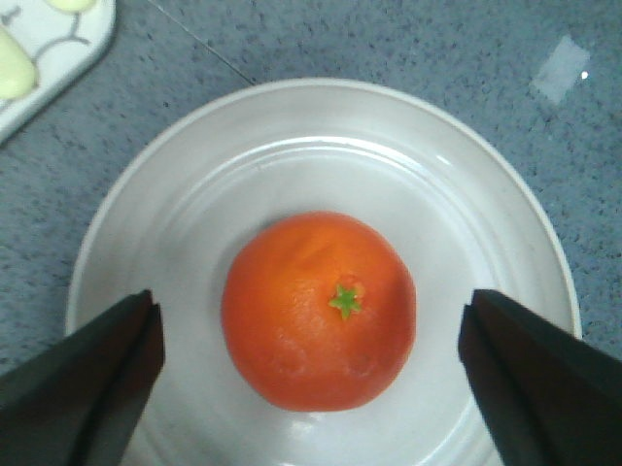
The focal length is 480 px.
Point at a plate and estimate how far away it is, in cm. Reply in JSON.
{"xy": [268, 152], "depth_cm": 21.2}
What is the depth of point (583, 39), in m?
0.257
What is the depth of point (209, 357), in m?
0.194
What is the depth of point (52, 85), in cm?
20.0
